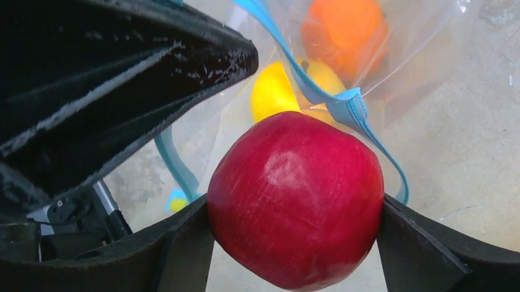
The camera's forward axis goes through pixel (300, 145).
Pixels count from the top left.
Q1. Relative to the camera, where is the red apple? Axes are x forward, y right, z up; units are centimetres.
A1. (10.2, -0.2, -1.6)

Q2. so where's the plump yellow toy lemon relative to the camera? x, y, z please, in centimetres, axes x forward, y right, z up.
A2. (23.4, -2.1, 4.1)

